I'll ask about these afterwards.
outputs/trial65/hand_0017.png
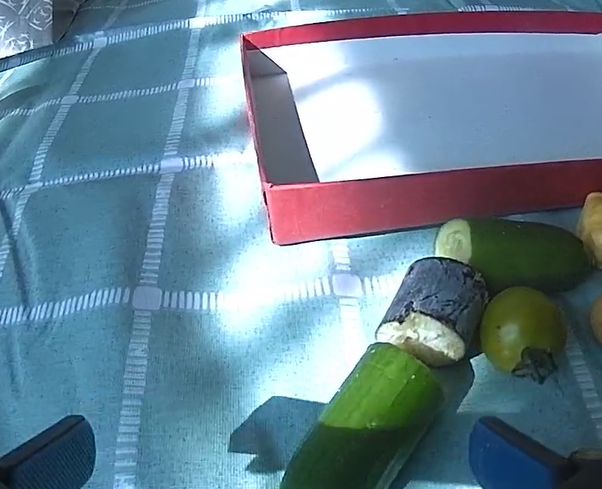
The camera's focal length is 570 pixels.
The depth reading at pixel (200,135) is 34.3 cm.
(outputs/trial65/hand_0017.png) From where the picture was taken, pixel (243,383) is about 21.5 cm away.
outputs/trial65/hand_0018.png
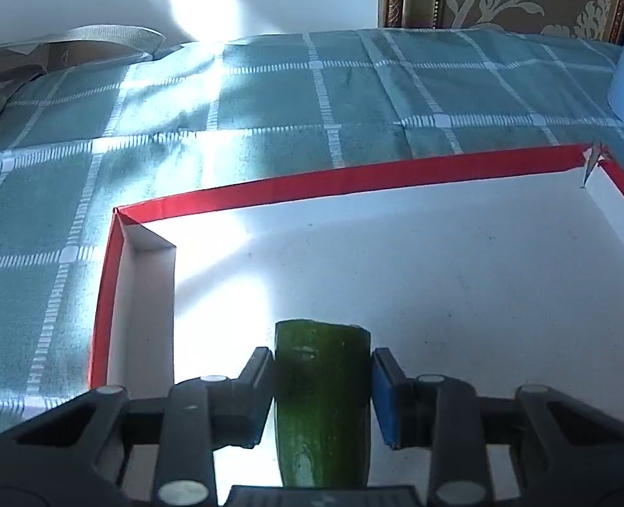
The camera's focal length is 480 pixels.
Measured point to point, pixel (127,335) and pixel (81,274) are 6.2 cm apart.
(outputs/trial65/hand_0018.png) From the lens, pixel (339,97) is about 38.2 cm away.
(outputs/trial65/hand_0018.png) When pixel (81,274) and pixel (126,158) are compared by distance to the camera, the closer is pixel (81,274).
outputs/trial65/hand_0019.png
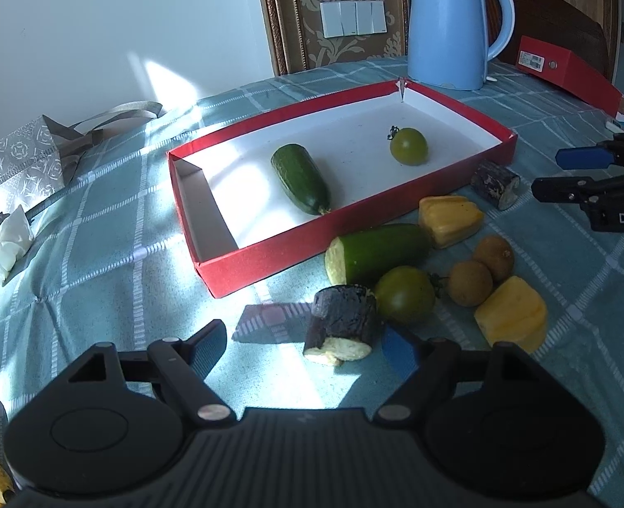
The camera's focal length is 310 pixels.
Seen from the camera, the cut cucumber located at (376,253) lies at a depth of 17.1 cm.
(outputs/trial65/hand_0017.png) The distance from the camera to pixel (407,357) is 18.6 cm.
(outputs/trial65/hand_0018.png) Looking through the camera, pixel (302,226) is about 27.5 cm away.
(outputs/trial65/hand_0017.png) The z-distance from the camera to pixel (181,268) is 26.2 cm.
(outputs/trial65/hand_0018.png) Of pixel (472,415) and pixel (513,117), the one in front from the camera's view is pixel (472,415).
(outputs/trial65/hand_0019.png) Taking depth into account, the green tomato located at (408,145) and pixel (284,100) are 26.0 cm apart.
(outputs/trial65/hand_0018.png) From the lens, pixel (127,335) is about 22.8 cm away.
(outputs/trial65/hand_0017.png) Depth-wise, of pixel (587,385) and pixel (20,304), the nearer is pixel (587,385).
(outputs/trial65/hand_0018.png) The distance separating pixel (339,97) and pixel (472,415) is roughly 34.0 cm.
